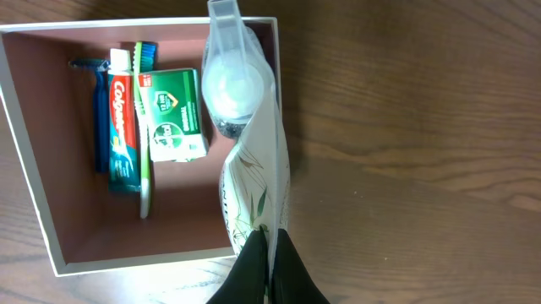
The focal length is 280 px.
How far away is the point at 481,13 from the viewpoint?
304 mm

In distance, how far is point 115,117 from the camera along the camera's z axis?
26.9cm

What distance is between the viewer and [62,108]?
0.250m

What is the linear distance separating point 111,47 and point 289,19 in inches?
7.03

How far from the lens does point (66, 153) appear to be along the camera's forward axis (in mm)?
249

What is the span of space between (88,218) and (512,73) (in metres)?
0.505

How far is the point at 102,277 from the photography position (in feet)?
1.076

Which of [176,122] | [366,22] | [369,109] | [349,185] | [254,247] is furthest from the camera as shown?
[349,185]

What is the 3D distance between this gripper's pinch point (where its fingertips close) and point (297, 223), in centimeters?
25.6

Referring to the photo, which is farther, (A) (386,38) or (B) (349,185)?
(B) (349,185)

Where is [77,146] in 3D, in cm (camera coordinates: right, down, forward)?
(-18.8, -0.4, 26.8)

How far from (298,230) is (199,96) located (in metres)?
0.201

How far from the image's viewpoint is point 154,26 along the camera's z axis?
0.656 ft

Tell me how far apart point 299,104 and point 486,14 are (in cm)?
23.3

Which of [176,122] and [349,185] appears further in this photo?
[349,185]

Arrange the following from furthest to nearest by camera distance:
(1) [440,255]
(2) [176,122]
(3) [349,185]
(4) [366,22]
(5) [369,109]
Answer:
(1) [440,255]
(3) [349,185]
(5) [369,109]
(4) [366,22]
(2) [176,122]

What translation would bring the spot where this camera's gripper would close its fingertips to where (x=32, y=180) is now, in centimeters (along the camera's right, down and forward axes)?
(-18.0, -1.2, 11.3)

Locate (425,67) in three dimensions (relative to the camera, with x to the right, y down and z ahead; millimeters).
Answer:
(181, -96, 312)

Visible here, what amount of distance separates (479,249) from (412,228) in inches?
4.69

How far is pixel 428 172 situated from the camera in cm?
34.7

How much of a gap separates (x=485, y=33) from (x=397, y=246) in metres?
0.280

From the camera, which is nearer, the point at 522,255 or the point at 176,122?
the point at 176,122

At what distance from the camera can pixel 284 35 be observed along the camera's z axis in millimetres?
284

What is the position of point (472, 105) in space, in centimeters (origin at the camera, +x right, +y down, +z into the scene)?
(25.0, -5.5, 33.1)

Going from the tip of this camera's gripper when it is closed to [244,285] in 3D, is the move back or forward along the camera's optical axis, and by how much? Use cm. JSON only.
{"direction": "back", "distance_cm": 3.5}

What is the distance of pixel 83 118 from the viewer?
0.277m

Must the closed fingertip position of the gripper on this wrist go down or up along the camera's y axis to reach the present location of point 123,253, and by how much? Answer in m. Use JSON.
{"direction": "down", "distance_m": 0.058}
